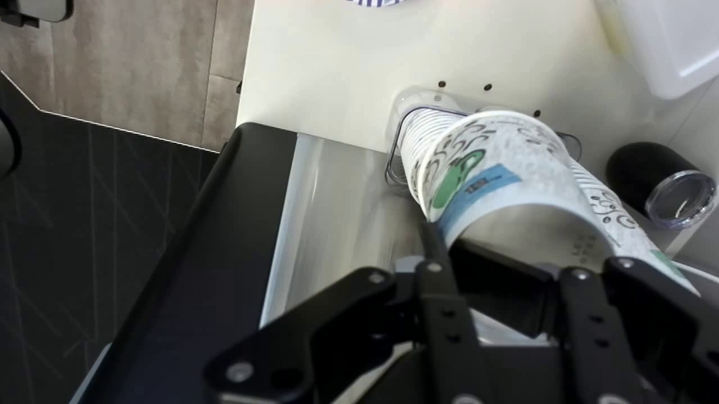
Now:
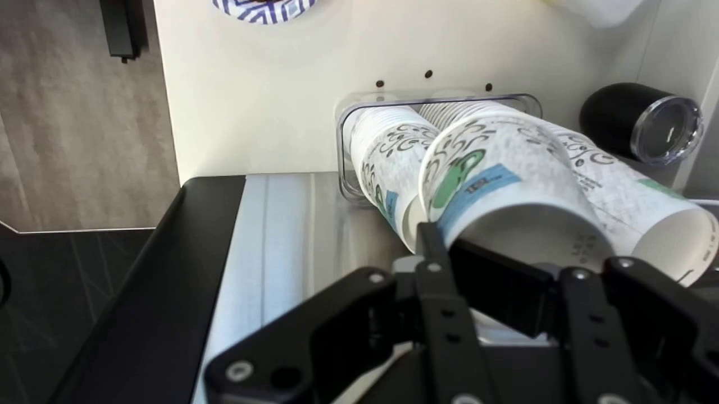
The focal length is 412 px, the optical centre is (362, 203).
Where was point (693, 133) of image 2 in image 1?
[702, 208]
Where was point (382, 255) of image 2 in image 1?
[407, 243]
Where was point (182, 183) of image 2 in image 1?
[236, 123]
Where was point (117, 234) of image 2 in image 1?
[133, 137]
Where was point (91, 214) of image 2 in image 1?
[113, 111]
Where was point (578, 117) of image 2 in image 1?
[607, 162]
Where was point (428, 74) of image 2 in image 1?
[487, 87]
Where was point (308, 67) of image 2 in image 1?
[383, 51]
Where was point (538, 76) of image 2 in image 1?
[584, 116]
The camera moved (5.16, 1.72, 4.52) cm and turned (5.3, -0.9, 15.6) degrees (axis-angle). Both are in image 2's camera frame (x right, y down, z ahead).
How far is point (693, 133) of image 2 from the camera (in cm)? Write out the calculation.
Match in image 1: (702, 208)
Lens distortion: small
Without the rotation = (702, 208) rotated by (-5.3, 0.9, -15.6) degrees = (705, 153)
Parallax in y = 153 − 133 = 20 px
Pixels from centre = 153 − 203 = -50 px
Depth = (focal length × move down − pixels from centre × move ahead) ÷ parallax = (412 × 1.72 − (-50) × 4.52) ÷ 20 = (708.64 − (-226)) ÷ 20 = 934.64 ÷ 20 = 46.7 cm
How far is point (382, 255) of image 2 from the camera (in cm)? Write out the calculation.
Match in image 1: (407, 243)
Lens distortion: small
Without the rotation = (407, 243) rotated by (-5.3, 0.9, -15.6) degrees = (429, 267)
Parallax in x = 429 − 382 = 47 px
Pixels from centre = 429 − 362 = 67 px
Depth = (focal length × move right − pixels from centre × move ahead) ÷ parallax = (412 × 5.16 − 67 × 4.52) ÷ 47 = (2125.92 − 302.84) ÷ 47 = 1823.08 ÷ 47 = 38.8 cm
